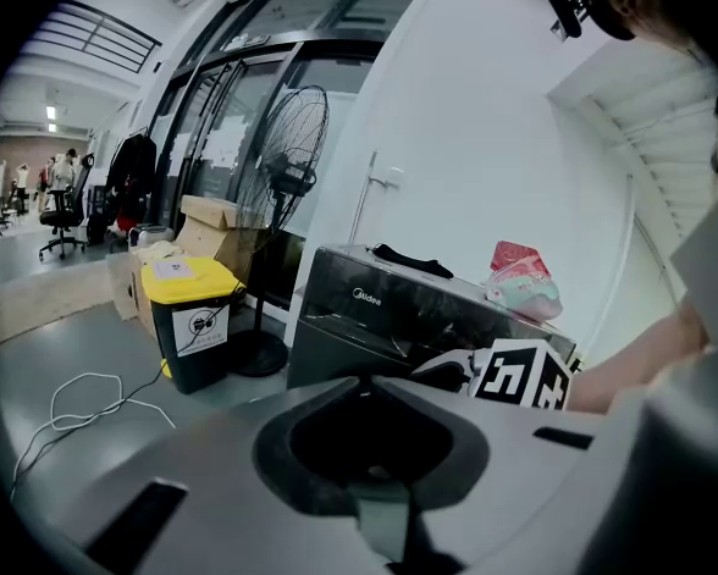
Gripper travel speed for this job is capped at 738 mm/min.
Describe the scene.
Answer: A dark Midea appliance stands against a white wall, with a black item and a pink and pale green packet on top. To its left are a black pedestal fan, a bin and cardboard boxes near glass doors. An office chair and some people are visible in the background.
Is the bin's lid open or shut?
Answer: The bin's lid is shut.
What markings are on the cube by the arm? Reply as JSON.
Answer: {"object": "cube", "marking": "black and white blocky square markers"}
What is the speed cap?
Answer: 738 mm/min
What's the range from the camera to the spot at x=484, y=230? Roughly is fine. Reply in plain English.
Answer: The depth of the spot at x=484, y=230 is 34 in.
